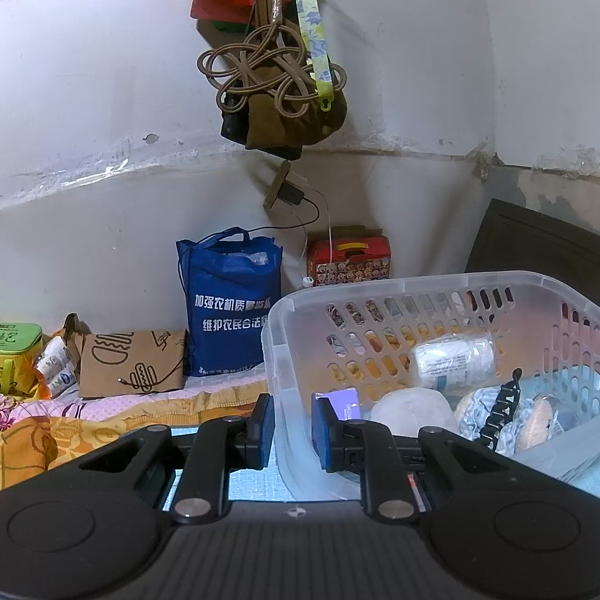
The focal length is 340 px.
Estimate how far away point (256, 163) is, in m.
0.812
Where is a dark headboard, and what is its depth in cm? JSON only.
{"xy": [520, 238], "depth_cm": 95.4}
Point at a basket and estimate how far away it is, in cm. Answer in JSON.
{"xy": [330, 338], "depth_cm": 26.7}
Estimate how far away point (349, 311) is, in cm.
26.3
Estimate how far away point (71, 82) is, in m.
0.545
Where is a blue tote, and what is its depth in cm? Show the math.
Pixel: (230, 290)
Opposite edges: (227, 229), (240, 370)
Apparent size = sqrt((240 - 227)^2 + (370 - 229)^2) = 142 px
Actual size ≈ 36.5 cm
Depth = focal length * actual size / apparent size = 340 * 36.5 / 142 = 87.4 cm
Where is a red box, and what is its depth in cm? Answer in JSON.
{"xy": [358, 259], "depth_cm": 99.1}
